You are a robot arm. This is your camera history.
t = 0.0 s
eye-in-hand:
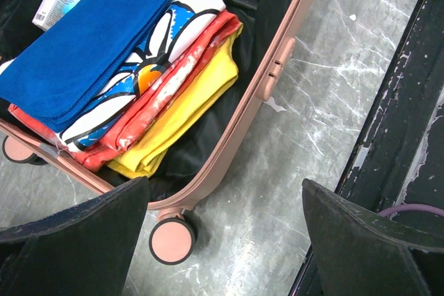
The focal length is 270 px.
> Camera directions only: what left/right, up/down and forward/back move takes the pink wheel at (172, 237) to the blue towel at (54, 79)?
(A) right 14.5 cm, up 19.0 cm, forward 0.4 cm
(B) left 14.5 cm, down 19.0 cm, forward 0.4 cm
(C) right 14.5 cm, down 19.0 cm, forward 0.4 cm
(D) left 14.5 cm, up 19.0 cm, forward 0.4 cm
D
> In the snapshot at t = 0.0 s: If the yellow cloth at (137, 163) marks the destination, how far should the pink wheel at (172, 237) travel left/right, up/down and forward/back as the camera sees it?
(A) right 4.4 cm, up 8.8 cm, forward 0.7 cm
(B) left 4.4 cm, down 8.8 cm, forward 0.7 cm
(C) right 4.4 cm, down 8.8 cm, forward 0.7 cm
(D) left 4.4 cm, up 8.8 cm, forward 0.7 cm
D
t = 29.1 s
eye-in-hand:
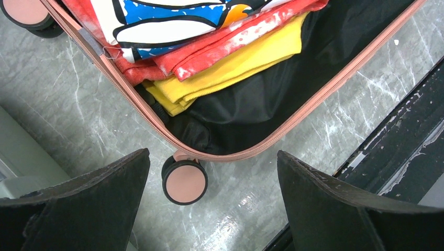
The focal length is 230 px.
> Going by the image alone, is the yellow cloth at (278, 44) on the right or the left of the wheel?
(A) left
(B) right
B
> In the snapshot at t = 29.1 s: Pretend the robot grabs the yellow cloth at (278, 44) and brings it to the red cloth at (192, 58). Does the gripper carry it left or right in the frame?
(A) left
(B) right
A
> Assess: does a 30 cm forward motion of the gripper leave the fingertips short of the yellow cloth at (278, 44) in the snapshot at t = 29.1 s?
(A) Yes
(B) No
B
